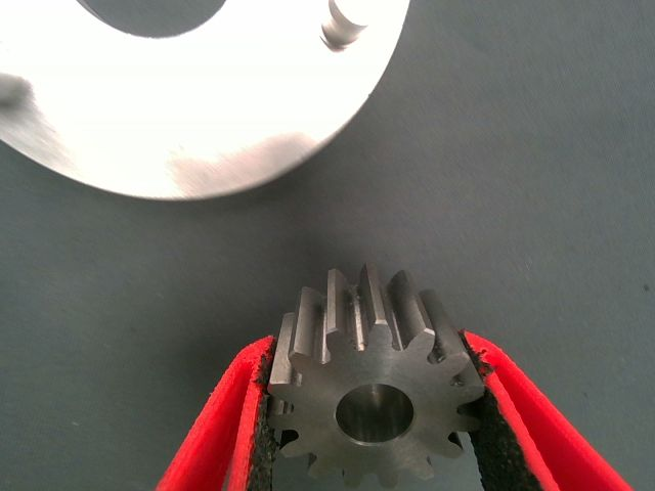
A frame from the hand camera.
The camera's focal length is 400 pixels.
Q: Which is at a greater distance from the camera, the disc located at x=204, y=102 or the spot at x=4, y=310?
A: The spot at x=4, y=310.
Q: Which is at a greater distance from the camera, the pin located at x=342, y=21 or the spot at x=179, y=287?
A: The spot at x=179, y=287.
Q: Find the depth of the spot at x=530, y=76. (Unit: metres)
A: About 0.118 metres.
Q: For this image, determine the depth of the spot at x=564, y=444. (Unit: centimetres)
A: About 6.2 centimetres.
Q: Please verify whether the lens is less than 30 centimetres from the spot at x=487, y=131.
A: Yes.
